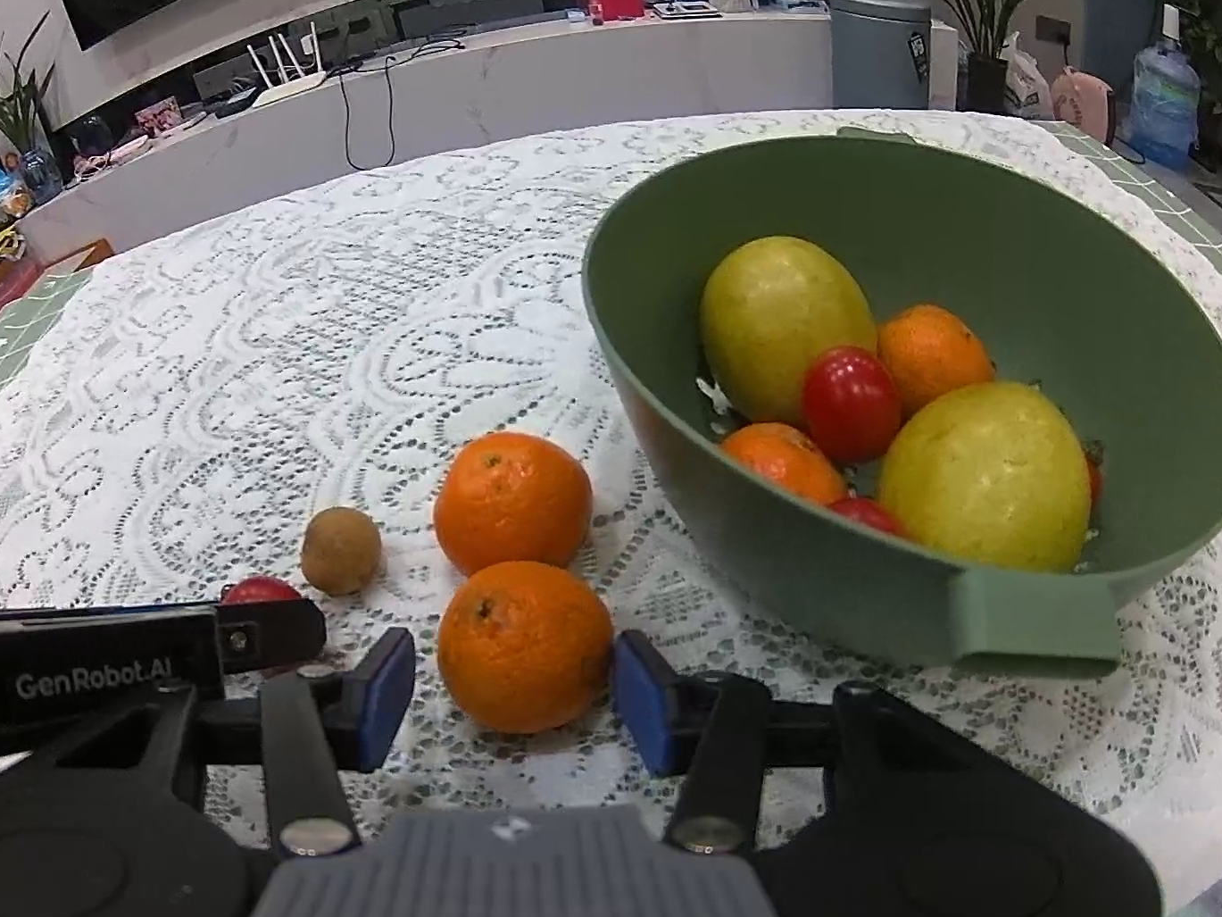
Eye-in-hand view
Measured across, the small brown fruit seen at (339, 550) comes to 26 mm.
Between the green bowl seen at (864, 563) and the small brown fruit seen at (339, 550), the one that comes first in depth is the green bowl.
